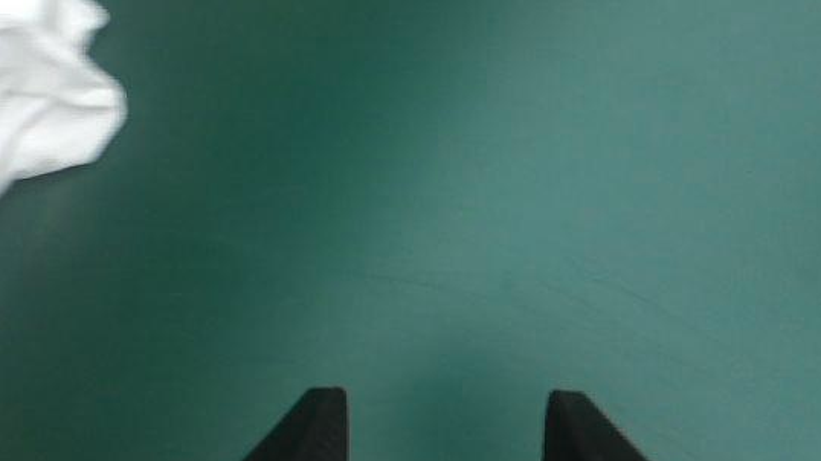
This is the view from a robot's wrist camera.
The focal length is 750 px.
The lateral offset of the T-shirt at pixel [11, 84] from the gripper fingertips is 197 mm to the left.
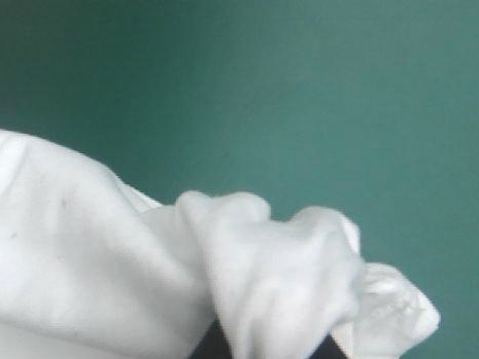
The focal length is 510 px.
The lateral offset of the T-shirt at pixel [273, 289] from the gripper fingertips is 1 mm to the right.
